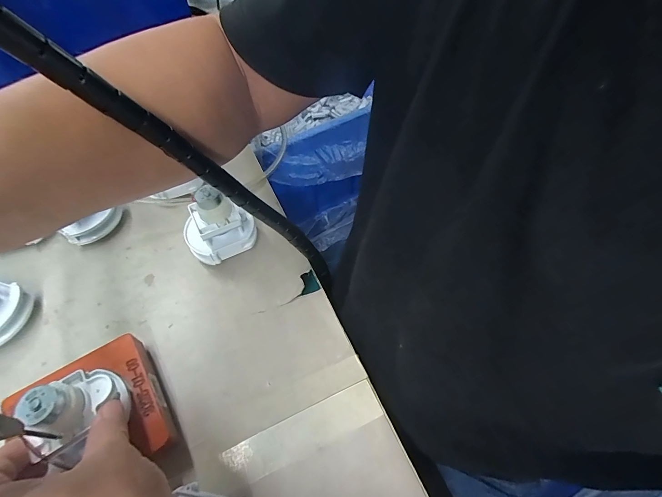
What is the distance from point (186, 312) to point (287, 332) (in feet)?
0.33

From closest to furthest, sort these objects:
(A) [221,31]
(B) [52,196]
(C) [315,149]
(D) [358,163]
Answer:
(B) [52,196] → (A) [221,31] → (C) [315,149] → (D) [358,163]

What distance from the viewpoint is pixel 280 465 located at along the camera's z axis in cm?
26.4

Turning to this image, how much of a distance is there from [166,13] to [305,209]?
1.943 ft

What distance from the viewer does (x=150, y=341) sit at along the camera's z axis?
12.43 inches

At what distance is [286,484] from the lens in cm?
25.7

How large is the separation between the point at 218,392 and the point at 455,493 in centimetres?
29.9

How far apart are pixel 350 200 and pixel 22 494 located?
90.9 cm

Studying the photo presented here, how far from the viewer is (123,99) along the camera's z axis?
0.549 feet

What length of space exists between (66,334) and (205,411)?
158 millimetres

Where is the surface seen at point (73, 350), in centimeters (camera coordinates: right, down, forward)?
(-23.6, 9.3, 31.4)

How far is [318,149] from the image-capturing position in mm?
781

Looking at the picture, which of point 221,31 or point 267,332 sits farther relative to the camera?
point 267,332

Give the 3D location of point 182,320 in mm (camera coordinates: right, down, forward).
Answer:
(-142, 69, 328)

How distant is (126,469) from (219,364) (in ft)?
0.43

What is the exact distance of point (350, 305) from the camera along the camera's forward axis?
321 mm

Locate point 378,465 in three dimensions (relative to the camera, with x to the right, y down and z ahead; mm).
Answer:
(37, 167, 264)

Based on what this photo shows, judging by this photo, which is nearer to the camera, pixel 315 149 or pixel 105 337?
pixel 105 337

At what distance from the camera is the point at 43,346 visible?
313 millimetres

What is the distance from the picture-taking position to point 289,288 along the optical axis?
0.34m

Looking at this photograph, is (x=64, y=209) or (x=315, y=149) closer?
(x=64, y=209)

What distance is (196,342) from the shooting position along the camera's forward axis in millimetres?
318

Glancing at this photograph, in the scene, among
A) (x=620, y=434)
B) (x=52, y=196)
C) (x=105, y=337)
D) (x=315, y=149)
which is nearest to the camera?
(x=52, y=196)
